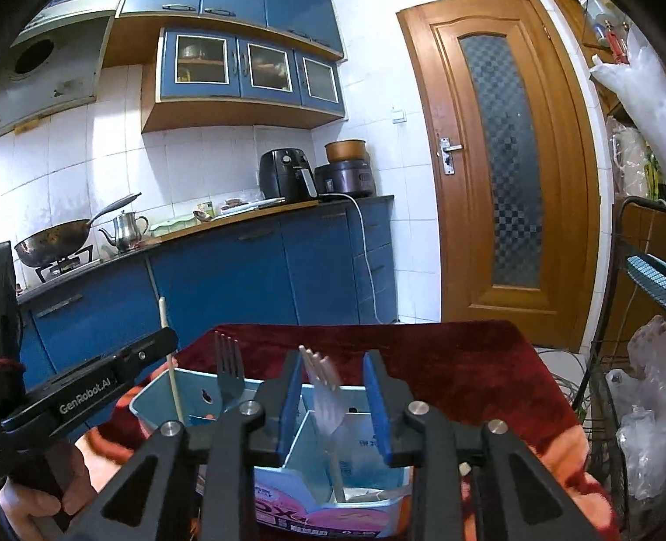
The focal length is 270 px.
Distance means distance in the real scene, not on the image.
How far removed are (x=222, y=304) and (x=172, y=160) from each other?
2.586 ft

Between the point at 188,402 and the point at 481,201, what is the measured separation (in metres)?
1.279

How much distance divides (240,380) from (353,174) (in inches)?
51.06

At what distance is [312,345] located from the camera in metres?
0.394

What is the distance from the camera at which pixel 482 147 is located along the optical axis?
98.7 centimetres

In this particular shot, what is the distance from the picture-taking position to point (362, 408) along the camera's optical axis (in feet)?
0.491

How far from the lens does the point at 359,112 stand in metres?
1.392

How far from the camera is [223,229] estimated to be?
0.749m

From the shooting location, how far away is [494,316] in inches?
46.00

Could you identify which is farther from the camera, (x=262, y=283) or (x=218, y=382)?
(x=262, y=283)

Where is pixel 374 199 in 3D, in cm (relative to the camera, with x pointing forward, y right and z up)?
(132.9, 21.1, 36.2)

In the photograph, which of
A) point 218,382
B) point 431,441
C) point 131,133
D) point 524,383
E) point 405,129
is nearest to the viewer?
point 431,441

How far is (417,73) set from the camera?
3.405 ft

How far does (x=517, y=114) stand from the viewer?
0.841m

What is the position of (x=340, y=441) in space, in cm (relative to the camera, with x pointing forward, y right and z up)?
(15.6, 0.5, -11.6)

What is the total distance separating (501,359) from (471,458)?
29.0 centimetres

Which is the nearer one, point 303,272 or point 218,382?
point 218,382

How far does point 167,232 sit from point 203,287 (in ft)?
1.465

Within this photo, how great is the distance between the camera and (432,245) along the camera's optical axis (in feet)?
4.536

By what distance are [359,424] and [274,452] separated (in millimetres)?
107

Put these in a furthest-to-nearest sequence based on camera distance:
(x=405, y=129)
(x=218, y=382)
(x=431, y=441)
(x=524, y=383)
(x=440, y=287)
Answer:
(x=440, y=287), (x=405, y=129), (x=524, y=383), (x=218, y=382), (x=431, y=441)

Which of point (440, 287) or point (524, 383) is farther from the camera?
point (440, 287)

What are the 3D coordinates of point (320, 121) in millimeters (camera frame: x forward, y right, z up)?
(1485, -74, 928)
